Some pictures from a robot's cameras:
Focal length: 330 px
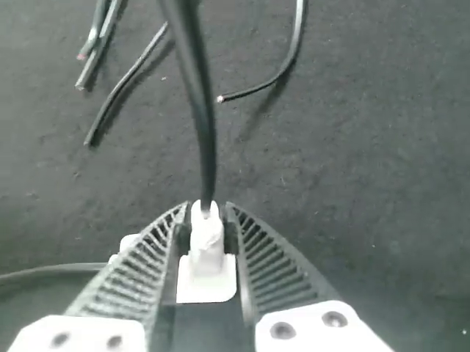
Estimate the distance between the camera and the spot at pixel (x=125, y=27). Around 8.1 in
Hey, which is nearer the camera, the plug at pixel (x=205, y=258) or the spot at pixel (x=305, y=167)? The plug at pixel (x=205, y=258)
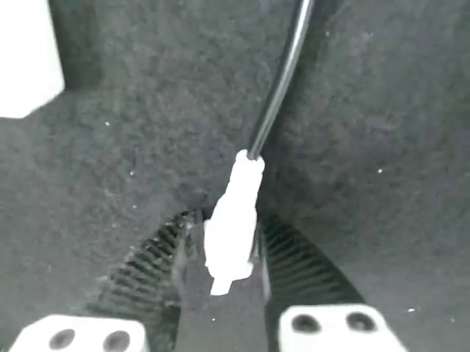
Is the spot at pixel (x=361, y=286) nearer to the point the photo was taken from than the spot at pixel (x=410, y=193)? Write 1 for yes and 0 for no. 0
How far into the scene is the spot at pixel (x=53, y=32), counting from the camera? Around 3.7 in
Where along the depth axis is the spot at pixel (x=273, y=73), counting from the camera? Around 3.7 in
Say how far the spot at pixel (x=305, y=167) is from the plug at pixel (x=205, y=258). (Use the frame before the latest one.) Around 2.7 in
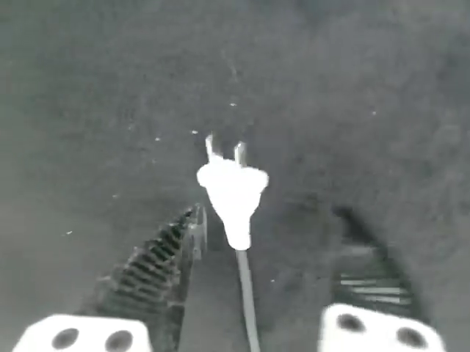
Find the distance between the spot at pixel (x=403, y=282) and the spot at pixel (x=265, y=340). Around 4.8 in
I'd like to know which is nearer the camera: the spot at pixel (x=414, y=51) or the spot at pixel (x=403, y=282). The spot at pixel (x=403, y=282)
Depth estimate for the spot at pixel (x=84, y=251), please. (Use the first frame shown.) Around 6.5 in
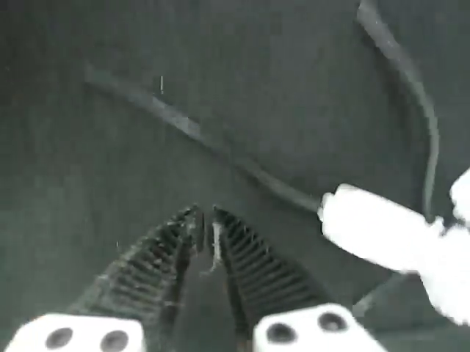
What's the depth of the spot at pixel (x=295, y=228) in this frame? Around 7.2 in
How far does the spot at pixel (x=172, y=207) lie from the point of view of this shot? Around 6.6 in
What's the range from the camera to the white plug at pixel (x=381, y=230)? Around 7.2 in
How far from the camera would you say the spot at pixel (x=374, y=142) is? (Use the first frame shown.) Around 6.3 in
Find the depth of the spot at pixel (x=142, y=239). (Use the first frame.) Around 4.2 in
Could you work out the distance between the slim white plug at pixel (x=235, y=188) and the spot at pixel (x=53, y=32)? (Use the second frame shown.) Around 2.7 in
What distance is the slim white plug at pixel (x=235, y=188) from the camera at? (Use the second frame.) Around 4.2 in
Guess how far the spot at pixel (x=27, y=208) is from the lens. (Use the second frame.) Around 5.0 in
